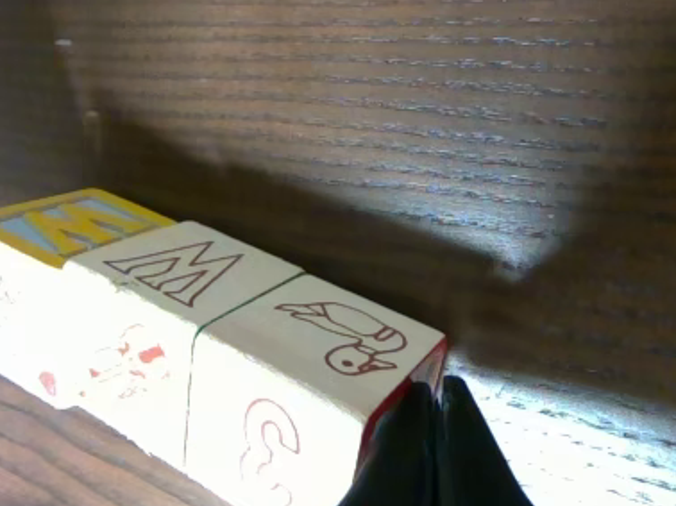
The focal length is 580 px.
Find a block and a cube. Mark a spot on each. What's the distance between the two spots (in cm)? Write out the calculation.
Block: pixel (308, 360), depth ≈ 8.6 cm
Cube: pixel (158, 283), depth ≈ 9.7 cm
Gap across the image ≈ 2.9 cm
Depth gap = 9.7 − 8.6 = 1.1 cm
Total distance = √(gap across the image² + depth gap²) = √(2.9² + 1.1²) = 3.1 cm
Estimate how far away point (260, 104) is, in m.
0.115
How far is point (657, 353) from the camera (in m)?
0.094
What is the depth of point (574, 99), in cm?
9.2
